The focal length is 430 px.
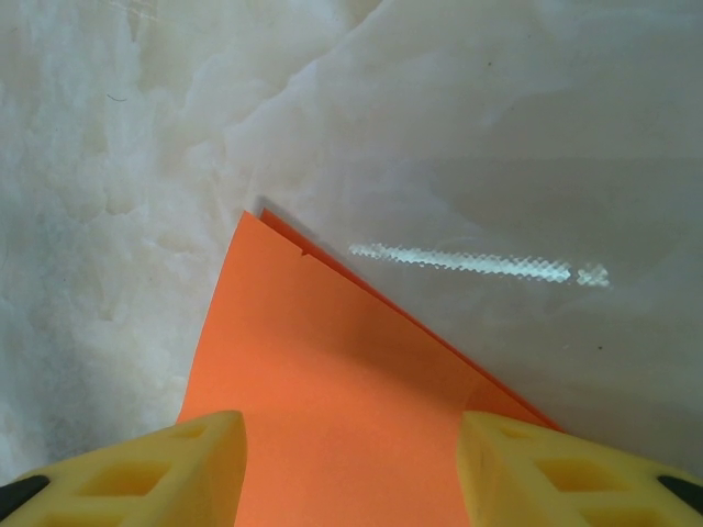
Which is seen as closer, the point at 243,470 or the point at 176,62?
the point at 243,470

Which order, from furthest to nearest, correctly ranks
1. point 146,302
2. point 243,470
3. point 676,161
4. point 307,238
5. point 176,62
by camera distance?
point 146,302 → point 176,62 → point 307,238 → point 243,470 → point 676,161

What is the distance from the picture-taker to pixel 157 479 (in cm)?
7.1

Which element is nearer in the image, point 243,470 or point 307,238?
point 243,470

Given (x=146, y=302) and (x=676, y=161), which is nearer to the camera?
(x=676, y=161)

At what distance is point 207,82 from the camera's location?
0.13 metres

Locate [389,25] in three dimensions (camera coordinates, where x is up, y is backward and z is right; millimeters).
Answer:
(56, -98, 9)

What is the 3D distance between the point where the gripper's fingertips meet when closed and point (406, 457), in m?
0.02

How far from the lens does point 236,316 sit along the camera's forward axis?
0.432 feet

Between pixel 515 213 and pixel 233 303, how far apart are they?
0.281ft

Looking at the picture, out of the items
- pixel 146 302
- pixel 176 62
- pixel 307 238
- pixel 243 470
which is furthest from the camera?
pixel 146 302

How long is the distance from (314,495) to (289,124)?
102 millimetres

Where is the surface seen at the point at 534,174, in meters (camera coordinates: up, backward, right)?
(0.018, -0.084, 0.036)

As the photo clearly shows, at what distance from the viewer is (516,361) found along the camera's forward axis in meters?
0.09

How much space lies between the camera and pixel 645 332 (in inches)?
2.99

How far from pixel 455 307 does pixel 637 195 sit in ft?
0.13

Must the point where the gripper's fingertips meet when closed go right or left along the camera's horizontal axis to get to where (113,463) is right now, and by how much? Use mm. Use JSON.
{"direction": "left", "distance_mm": 39}

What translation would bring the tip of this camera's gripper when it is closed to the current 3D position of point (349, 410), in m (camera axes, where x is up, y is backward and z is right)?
(-0.001, -0.017, -0.001)

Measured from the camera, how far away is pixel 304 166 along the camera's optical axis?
0.12 m

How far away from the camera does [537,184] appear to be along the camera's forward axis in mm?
84

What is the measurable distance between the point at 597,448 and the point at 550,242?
0.04 meters

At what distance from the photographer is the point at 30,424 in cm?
23.2

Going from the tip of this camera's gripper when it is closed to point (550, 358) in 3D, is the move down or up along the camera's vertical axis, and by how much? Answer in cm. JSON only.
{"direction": "up", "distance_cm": 1.7}

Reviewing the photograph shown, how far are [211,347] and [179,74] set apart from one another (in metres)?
0.09

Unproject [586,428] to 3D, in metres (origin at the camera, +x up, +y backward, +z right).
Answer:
(-0.031, -0.082, 0.045)

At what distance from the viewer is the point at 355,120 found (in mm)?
105

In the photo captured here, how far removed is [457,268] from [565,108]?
0.04m
